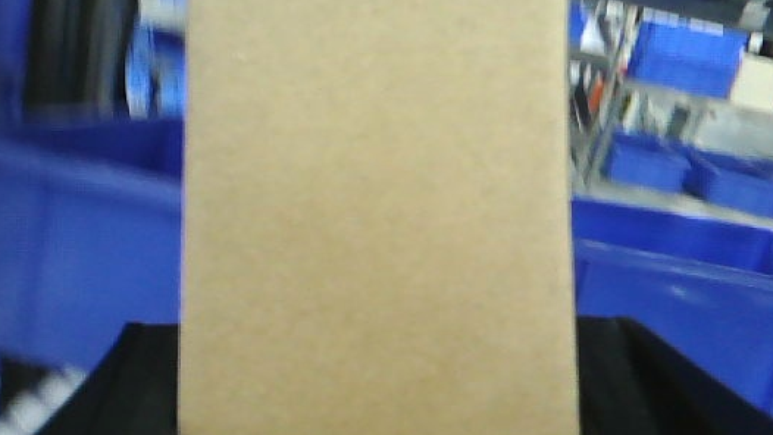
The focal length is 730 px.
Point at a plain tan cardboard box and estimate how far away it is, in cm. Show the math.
Pixel: (379, 347)
Edge pixels: (187, 193), (566, 193)
Size in the image = 566 - 187 = 379 px
Real size: about 4.6 cm
Depth = focal length * real size / size in the image = 730 * 4.6 / 379 = 8.9 cm
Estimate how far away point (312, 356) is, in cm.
8.7
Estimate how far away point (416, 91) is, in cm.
8.9
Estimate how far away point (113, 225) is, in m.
0.54
